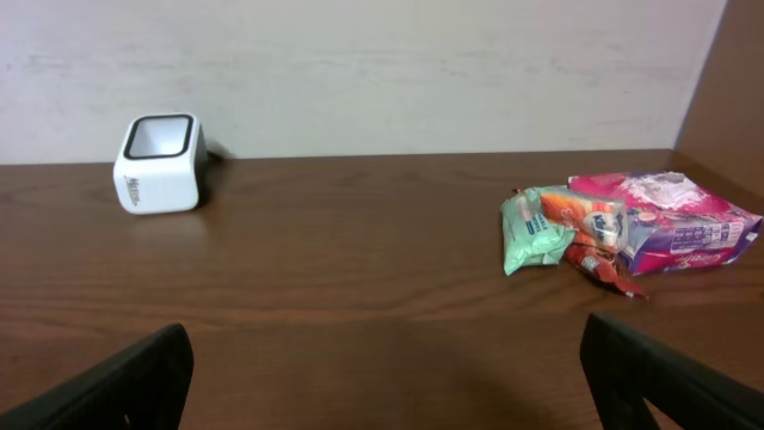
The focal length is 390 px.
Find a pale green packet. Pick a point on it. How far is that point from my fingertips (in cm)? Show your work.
Where the fingertips would meet: at (377, 355), depth ~ 9.5 cm
Pale green packet: at (537, 239), depth ~ 37.0 cm
Ahead = object depth - fingertip depth = 37.0 - 9.5 = 27.5 cm
Right of the fingertips ~ 15.3 cm
Down from the fingertips ~ -1.0 cm
Straight-line distance = sqrt(ahead**2 + right**2 + down**2) = sqrt(27.5**2 + 15.3**2 + (-1.0)**2) = 31.5 cm
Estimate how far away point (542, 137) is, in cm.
62.6
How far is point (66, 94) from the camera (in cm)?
52.3
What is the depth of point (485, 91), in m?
0.58
